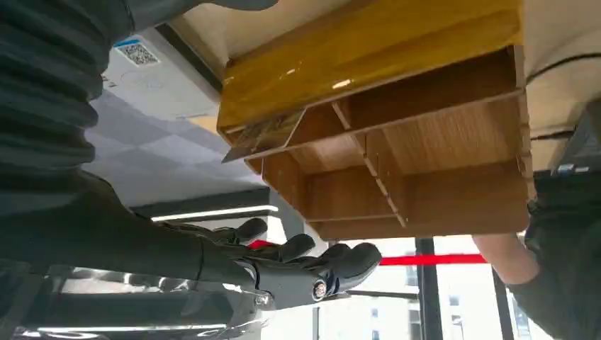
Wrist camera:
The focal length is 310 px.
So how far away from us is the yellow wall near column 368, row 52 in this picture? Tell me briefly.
Roughly 180 mm.
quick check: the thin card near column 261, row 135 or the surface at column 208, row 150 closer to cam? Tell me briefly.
Looks like the thin card near column 261, row 135.
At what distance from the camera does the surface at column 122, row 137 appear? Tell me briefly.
Close to 2231 mm.
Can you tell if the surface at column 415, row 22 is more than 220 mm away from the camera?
No
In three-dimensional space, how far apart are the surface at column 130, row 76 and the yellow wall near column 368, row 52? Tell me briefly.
About 185 mm apart.
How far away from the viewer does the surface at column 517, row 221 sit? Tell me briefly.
It's about 239 mm away.
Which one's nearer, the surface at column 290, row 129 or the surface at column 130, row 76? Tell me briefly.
The surface at column 290, row 129, I think.
